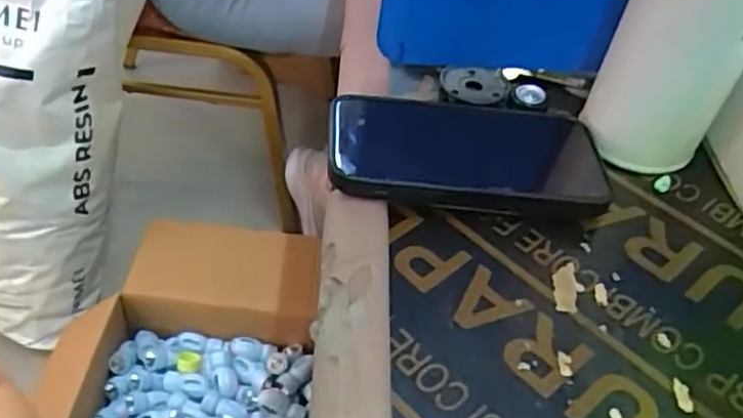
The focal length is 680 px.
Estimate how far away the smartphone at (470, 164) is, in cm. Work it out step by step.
Edges: (328, 145), (606, 173)
Physical size across the line of sight ≈ 15.5 cm
Apparent size = √((606 − 328)² + (173 − 145)²) = 279 px
Depth = focal length × physical size ÷ apparent size = 680 × 15.5 ÷ 279 = 37.8 cm
